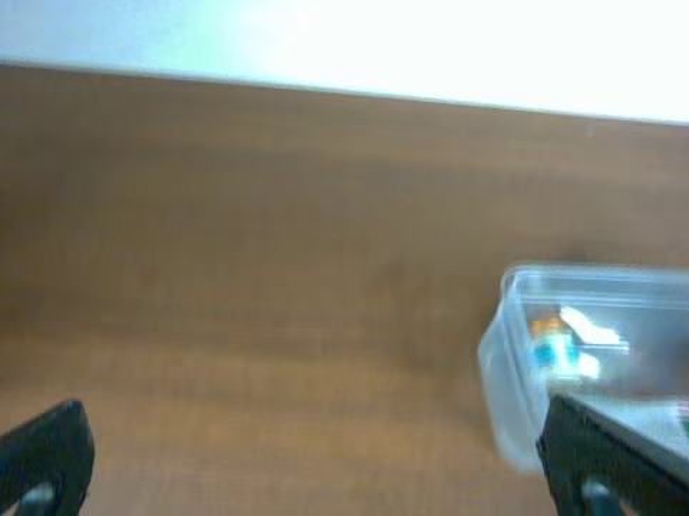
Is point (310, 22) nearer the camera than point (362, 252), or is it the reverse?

point (362, 252)

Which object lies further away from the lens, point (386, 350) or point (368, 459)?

point (386, 350)

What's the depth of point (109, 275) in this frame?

427 mm

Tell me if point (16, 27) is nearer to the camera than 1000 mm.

yep

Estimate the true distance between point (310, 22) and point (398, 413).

488 mm

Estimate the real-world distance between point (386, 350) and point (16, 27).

642 mm

